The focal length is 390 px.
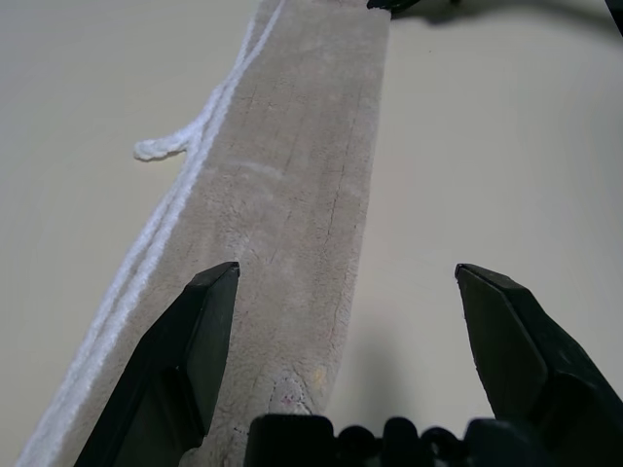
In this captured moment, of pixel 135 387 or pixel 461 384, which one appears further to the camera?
pixel 461 384

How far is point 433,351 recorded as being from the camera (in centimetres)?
17.6

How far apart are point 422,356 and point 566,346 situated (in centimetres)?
10.6

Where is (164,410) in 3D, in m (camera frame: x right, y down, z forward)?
(-0.028, 0.033, 0.073)

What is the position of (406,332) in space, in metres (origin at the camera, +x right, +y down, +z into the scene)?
(0.045, 0.045, 0.182)

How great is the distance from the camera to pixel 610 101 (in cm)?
28.1

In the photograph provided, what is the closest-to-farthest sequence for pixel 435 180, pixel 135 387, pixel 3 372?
pixel 135 387
pixel 3 372
pixel 435 180

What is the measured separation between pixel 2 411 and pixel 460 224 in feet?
0.772

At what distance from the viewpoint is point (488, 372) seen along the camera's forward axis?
0.094 meters

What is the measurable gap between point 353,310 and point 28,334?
6.01 inches

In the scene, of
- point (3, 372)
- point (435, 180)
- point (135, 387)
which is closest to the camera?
point (135, 387)

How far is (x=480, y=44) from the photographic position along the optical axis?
1.064 ft

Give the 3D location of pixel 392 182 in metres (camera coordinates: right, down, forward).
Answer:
(0.050, -0.034, 0.237)

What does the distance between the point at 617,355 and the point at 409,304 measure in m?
0.094

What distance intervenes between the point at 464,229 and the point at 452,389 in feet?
0.295

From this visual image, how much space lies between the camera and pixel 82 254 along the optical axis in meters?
0.199

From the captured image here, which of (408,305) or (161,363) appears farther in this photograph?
(408,305)

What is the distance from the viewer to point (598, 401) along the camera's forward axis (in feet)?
0.210

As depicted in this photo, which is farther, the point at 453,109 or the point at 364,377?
the point at 453,109

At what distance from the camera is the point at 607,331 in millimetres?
179

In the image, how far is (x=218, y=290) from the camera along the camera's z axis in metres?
0.100

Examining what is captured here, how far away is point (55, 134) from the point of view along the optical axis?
9.80 inches

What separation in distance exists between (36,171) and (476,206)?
26.5cm
